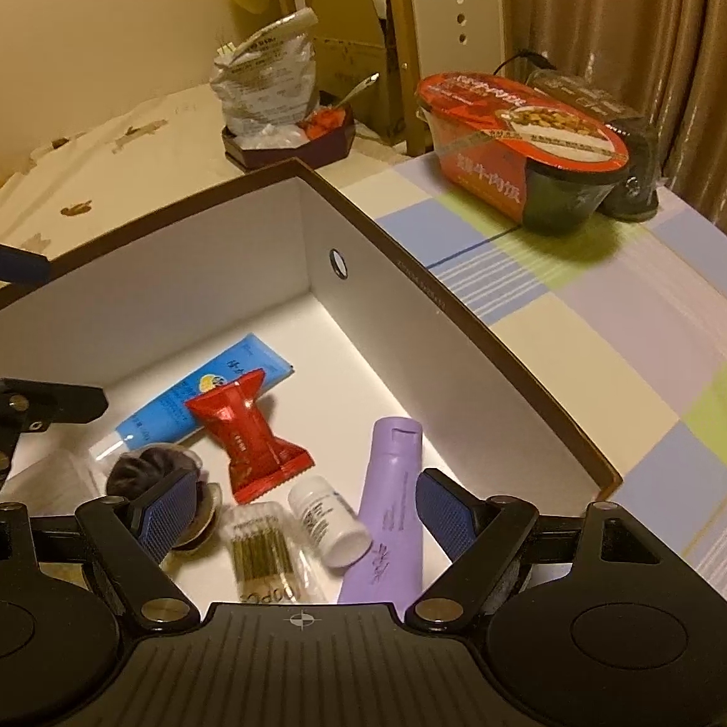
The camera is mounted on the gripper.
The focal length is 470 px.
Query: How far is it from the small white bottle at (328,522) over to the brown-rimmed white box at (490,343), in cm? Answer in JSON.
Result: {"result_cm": 11.2}
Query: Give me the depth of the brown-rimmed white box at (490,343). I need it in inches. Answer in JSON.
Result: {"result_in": 6.9}
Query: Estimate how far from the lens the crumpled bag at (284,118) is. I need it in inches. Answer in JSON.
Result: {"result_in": 38.3}
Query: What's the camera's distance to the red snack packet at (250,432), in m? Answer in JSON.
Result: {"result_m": 0.258}
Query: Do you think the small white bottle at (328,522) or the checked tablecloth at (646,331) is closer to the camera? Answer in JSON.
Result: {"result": "small white bottle"}
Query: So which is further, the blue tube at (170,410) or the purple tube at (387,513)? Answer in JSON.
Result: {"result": "blue tube"}
